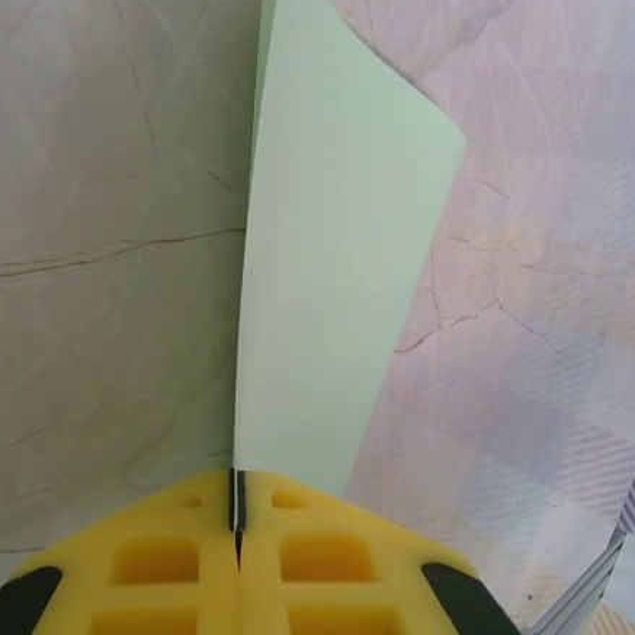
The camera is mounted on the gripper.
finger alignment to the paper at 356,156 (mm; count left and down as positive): -25, -45
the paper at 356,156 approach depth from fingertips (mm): 53
